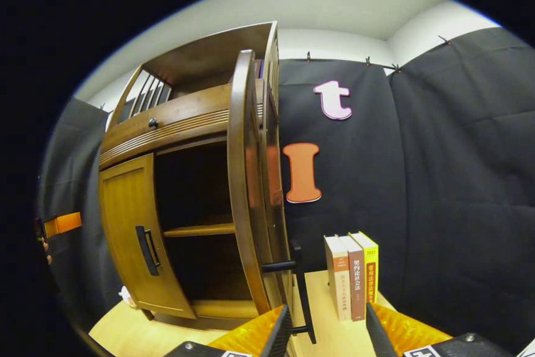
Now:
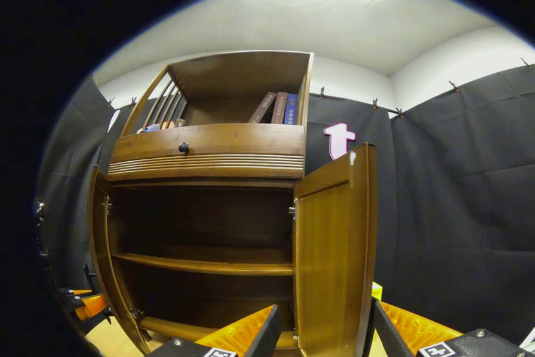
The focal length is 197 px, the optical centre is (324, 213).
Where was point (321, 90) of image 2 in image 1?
[307, 54]
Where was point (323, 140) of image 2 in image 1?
[314, 98]
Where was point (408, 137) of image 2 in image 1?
[409, 89]
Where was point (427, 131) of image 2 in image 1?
[427, 81]
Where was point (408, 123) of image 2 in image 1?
[407, 77]
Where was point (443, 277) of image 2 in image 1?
[460, 238]
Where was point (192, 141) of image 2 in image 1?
[161, 115]
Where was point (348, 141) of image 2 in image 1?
[342, 96]
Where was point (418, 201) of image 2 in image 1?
[426, 154]
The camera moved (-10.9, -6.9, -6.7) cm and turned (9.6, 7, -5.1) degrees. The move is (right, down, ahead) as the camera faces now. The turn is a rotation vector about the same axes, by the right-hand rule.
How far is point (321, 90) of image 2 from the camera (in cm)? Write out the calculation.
Match in image 1: (307, 54)
Lens distortion: too large to triangulate
Depth ≈ 119.9 cm
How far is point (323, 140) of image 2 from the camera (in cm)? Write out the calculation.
Match in image 1: (314, 98)
Lens distortion: too large to triangulate
Depth ≈ 109.6 cm
